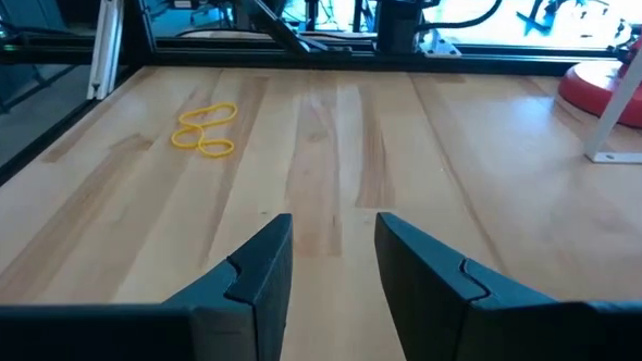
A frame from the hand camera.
Estimate how far from the lens the spot at pixel [633, 284] is.
[A] 139 millimeters
[B] 222 millimeters
[C] 55 millimeters
[D] 87 millimeters
B
Determine whether the spot at pixel [244, 94] or the spot at pixel [358, 236] is closer to the camera.
[A] the spot at pixel [358, 236]
[B] the spot at pixel [244, 94]
A
Is the spot at pixel [127, 215] nearer the camera than the spot at pixel [514, 70], or is it the reverse?
[A] the spot at pixel [514, 70]
[B] the spot at pixel [127, 215]
B
